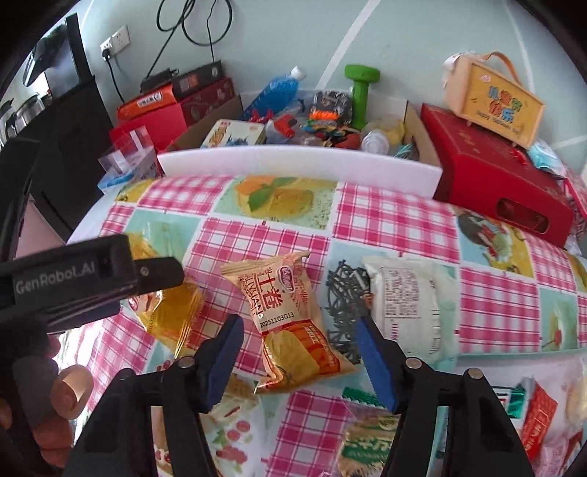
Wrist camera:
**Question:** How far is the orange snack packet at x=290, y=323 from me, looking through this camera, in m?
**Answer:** about 0.123 m

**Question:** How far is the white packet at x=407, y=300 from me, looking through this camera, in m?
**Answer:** about 0.143 m

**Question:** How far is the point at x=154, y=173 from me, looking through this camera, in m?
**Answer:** about 0.414 m

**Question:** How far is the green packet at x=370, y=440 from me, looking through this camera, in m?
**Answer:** about 0.097 m

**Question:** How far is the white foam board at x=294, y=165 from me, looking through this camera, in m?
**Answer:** about 0.245 m

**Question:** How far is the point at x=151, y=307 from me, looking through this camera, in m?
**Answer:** about 0.128 m

